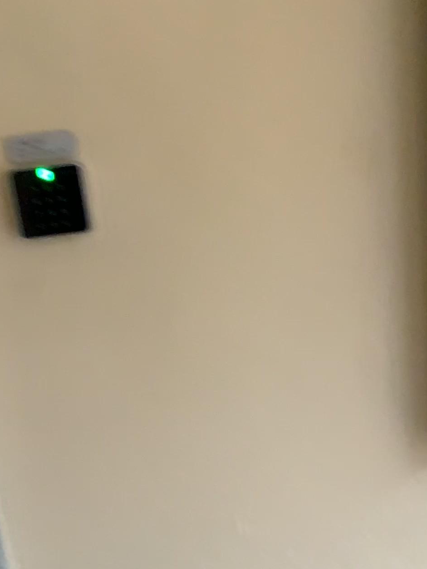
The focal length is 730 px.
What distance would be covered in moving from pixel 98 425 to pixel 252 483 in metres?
0.23

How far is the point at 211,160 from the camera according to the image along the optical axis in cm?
92

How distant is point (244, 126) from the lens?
910 mm

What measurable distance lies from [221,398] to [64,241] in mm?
298

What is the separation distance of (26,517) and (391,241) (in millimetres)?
628

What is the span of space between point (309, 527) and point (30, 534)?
398 mm

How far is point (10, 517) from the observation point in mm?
1012

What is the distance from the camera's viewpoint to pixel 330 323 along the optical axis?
98 cm

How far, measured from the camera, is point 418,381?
100 centimetres

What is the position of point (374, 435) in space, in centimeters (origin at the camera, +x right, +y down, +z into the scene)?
(23, 21, 102)

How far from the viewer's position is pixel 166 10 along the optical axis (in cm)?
87

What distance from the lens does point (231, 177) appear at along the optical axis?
92 centimetres

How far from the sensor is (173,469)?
3.33 feet

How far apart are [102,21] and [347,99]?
313 mm

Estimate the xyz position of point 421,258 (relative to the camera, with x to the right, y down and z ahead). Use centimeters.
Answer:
(28, -3, 96)

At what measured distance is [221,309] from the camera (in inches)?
38.0

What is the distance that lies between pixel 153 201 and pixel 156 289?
0.12m

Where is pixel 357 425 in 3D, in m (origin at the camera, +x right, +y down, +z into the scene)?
(0.20, 0.20, 1.02)
